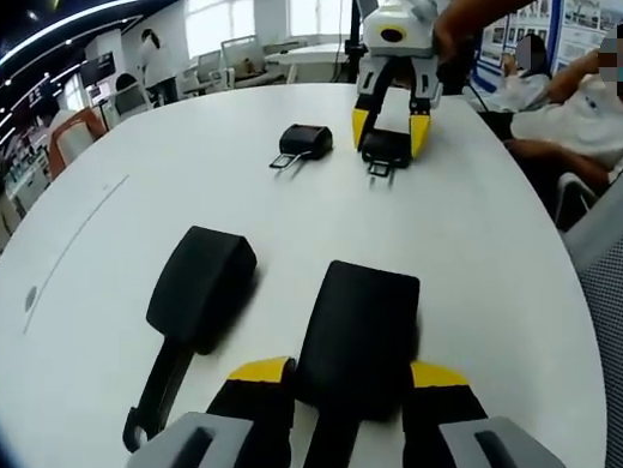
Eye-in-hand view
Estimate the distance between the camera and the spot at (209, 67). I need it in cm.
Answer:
303 cm
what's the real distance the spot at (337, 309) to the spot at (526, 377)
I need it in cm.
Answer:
12 cm
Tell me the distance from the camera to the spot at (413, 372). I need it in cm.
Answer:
9 cm
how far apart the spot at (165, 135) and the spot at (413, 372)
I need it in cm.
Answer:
53 cm
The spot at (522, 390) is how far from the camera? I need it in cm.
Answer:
9 cm
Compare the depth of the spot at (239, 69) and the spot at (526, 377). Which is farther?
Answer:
The spot at (239, 69)
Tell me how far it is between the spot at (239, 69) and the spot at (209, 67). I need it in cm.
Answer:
92 cm
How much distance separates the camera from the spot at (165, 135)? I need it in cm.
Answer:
42 cm
